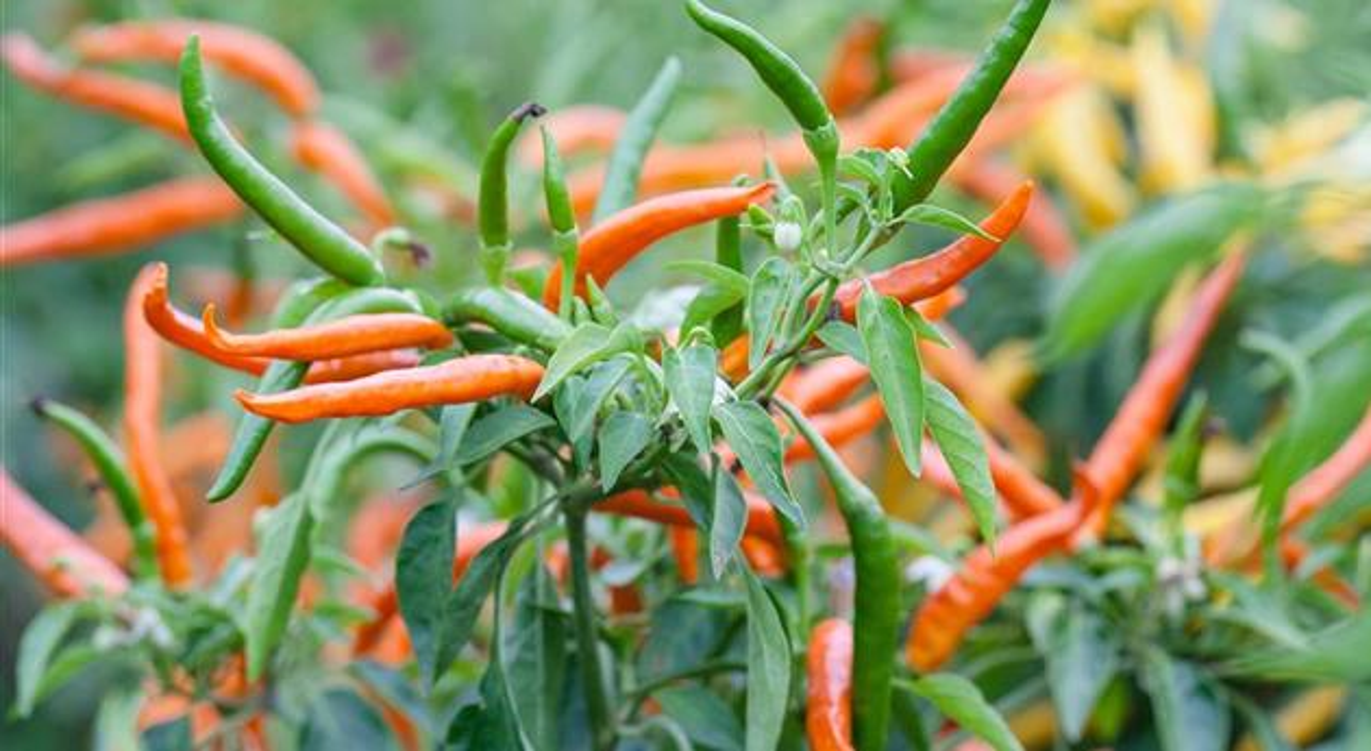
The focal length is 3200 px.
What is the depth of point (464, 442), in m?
0.599
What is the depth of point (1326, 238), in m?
0.950
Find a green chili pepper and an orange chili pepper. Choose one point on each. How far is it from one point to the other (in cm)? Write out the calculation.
Green chili pepper: pixel (268, 186), depth ≈ 60.6 cm
Orange chili pepper: pixel (149, 434), depth ≈ 73.9 cm
Offset across the image ≈ 6.7 cm
Depth offset = 73.9 − 60.6 = 13.3 cm
Distance = √(offset across the image² + depth offset²) = √(6.7² + 13.3²) = 14.9 cm
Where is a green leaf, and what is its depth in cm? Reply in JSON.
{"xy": [1143, 262], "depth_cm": 75.9}
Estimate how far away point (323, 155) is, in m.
0.922
